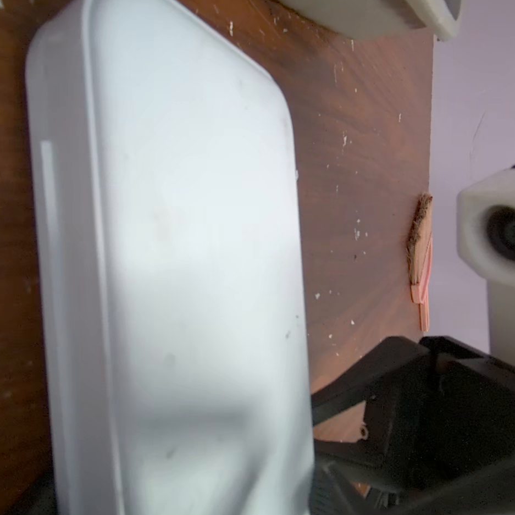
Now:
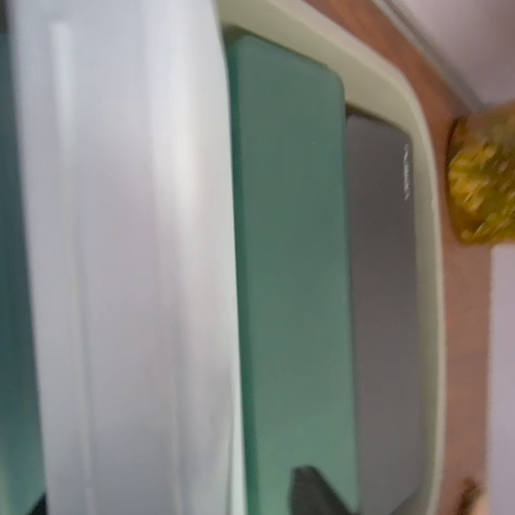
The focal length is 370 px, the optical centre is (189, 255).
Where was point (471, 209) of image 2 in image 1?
out of view
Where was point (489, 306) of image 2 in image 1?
[431, 52]
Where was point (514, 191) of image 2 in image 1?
out of view
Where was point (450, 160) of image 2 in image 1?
out of view
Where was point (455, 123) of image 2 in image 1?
out of view
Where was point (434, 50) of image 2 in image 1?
out of view
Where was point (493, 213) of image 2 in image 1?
out of view
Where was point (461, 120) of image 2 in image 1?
out of view
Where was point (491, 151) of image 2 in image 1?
out of view
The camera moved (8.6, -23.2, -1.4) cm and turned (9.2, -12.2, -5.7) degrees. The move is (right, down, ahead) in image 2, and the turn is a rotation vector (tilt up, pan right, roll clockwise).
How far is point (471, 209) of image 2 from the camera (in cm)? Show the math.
Same point in image 1: out of view, so can't triangulate
Estimated depth: about 40.4 cm
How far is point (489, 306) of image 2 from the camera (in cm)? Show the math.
Same point in image 1: (431, 52)
Lens distortion: small, but non-square pixels can throw off triangulation
Estimated depth: about 52.8 cm
